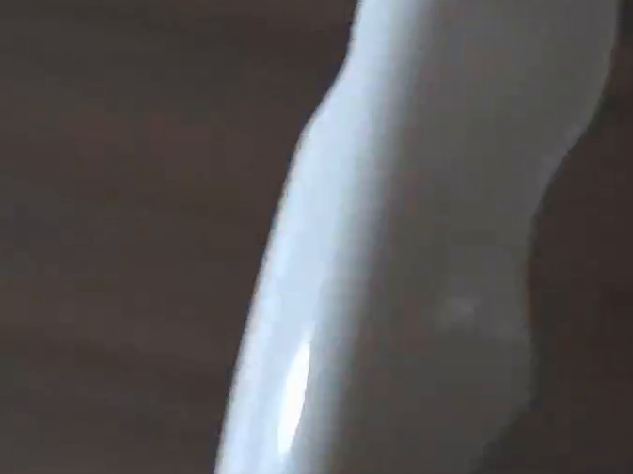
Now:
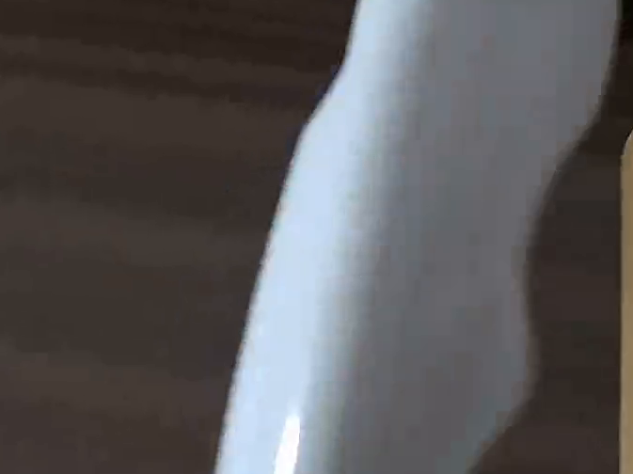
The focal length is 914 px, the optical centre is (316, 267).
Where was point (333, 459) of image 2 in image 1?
moved
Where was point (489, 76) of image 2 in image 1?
moved
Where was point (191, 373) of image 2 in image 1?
out of view
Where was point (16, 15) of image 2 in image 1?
out of view
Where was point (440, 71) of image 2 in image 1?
moved
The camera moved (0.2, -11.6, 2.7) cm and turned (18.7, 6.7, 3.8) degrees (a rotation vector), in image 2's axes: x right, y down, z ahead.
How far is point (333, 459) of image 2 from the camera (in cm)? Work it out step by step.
Match in image 1: it moved, so can't triangulate
Depth by eye ≈ 8.2 cm
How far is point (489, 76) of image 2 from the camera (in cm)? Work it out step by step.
Match in image 1: it moved, so can't triangulate
Depth by eye ≈ 8.2 cm
